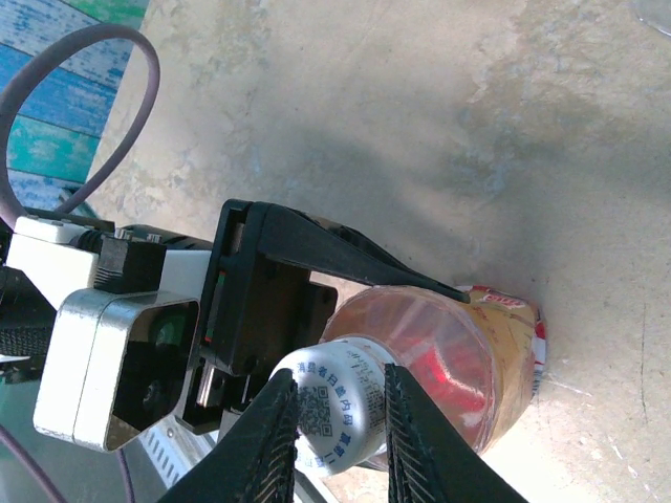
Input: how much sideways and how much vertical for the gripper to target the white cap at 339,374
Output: Left 0.1 cm / up 0.4 cm
